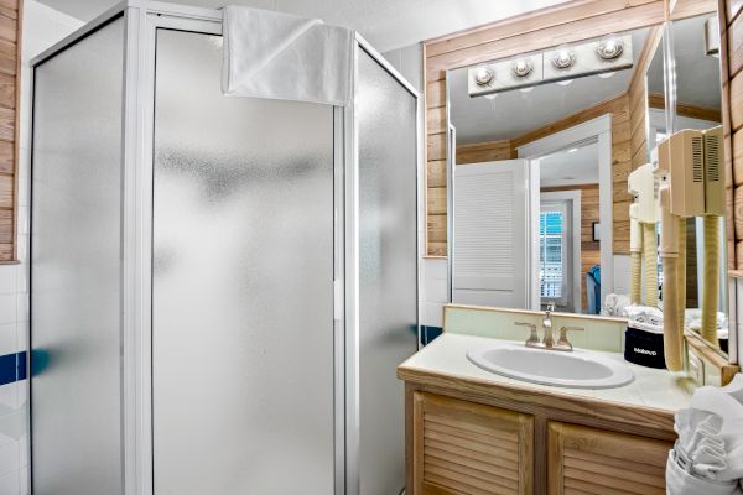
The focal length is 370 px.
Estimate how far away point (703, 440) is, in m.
0.700
